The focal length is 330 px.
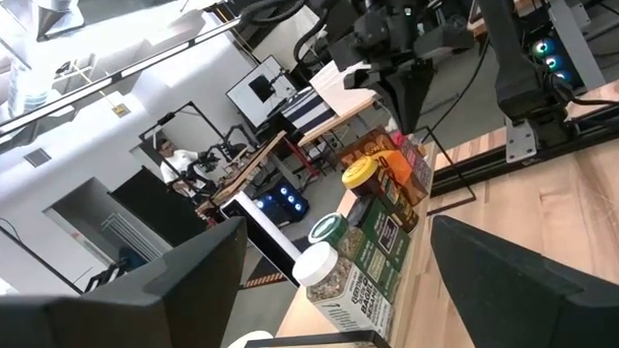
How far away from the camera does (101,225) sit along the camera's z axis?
409.5cm

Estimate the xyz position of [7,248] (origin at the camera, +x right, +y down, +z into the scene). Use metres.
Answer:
(-3.177, 0.781, 3.464)

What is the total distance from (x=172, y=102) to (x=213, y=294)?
500.7cm

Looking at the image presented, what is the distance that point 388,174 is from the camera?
1.420ft

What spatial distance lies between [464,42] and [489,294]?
31.6cm

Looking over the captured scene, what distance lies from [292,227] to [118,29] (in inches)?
106.34

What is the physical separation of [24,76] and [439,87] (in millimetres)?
4213

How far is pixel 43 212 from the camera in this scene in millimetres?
3764

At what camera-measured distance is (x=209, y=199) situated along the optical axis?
12.796 ft

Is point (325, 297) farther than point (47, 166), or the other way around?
point (47, 166)

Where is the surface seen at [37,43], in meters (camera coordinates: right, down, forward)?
(-2.138, -1.027, 2.590)

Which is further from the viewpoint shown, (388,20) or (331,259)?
(388,20)

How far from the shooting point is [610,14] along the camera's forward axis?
241.0cm

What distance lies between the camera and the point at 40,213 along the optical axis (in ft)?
12.283

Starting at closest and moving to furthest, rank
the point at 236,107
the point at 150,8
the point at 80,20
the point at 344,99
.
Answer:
the point at 344,99, the point at 80,20, the point at 150,8, the point at 236,107

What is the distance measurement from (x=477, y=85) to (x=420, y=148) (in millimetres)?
3170

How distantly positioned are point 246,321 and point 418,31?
2.835 m

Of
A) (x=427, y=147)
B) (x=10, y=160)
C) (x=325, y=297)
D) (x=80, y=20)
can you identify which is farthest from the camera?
(x=10, y=160)

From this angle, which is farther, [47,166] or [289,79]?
[289,79]

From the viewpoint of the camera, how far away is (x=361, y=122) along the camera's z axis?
9.367 ft

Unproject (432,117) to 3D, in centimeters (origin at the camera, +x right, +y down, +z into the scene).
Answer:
(125.7, -57.9, 333.0)

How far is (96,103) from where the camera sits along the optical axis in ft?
13.847

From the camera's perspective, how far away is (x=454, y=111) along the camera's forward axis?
309.9cm
